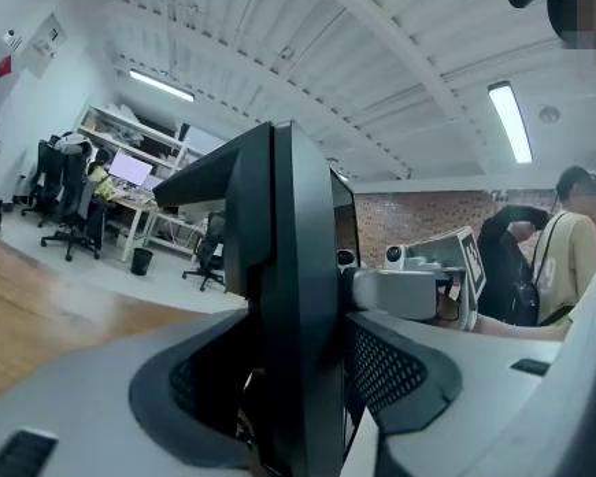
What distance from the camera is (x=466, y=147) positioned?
6.817 feet

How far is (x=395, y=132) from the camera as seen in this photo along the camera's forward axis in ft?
7.966

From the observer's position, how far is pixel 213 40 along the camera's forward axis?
1.577 metres

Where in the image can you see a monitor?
(292, 318)

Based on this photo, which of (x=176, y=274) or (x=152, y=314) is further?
(x=176, y=274)

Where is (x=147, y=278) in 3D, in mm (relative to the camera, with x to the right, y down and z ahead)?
(-1619, 494, 1984)

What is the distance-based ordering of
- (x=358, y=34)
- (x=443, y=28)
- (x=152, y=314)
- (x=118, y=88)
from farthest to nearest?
(x=118, y=88) → (x=358, y=34) → (x=443, y=28) → (x=152, y=314)

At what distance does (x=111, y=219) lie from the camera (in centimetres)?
256.2

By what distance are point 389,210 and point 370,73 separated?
243.3cm

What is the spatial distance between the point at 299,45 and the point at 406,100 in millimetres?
1298

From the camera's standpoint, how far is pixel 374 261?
3.518m

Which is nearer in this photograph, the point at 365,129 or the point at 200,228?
the point at 365,129

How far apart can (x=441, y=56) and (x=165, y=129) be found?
5505 mm

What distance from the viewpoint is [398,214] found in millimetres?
3347

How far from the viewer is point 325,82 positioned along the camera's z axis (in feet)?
6.338

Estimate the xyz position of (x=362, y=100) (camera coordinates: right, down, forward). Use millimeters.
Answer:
(780, -1610, 2038)

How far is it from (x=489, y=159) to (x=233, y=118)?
4154mm

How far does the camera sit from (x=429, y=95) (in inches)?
61.61
